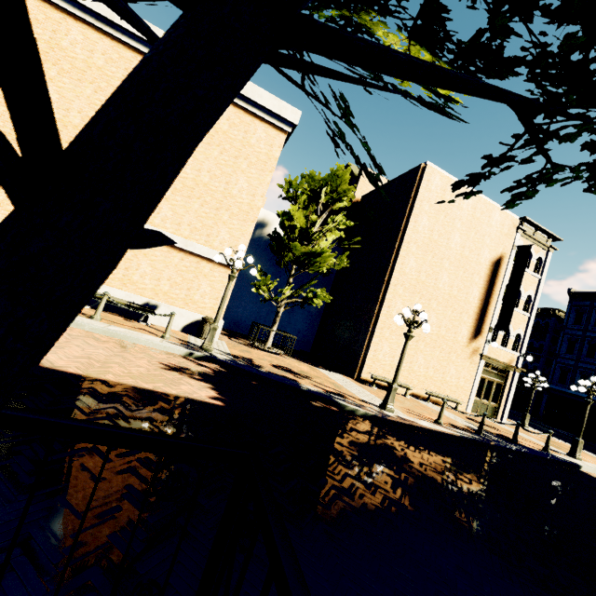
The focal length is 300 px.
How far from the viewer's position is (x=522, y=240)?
1803cm

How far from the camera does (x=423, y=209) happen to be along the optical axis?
50.9 ft

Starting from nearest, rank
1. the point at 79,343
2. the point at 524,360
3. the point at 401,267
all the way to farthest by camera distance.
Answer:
the point at 79,343 → the point at 401,267 → the point at 524,360

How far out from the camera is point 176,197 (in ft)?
38.2

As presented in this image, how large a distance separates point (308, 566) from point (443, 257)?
53.0 ft

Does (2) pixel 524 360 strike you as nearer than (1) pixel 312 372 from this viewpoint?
No

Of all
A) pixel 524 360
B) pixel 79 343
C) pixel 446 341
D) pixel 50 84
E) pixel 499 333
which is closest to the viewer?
pixel 79 343

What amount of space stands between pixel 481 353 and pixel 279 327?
39.9 feet

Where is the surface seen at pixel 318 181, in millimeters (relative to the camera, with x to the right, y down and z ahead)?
(1098, -6122, 15609)

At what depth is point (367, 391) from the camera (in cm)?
1230

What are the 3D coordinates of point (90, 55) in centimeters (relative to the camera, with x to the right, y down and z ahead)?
(-736, -862, 1059)

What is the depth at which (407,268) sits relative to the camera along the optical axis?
1533 cm

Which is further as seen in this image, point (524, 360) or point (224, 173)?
point (524, 360)

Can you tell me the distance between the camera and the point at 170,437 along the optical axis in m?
1.66

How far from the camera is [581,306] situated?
29.4 m

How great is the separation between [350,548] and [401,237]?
47.2 ft

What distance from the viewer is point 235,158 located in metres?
12.3

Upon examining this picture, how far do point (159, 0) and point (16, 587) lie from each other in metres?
3.63

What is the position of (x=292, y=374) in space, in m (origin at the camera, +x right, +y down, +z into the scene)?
(-0.18, 2.74, 10.62)

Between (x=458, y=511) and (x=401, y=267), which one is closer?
(x=458, y=511)

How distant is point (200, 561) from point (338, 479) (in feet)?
8.33

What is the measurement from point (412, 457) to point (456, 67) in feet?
22.2

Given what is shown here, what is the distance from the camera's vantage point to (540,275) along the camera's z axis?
18.6 metres
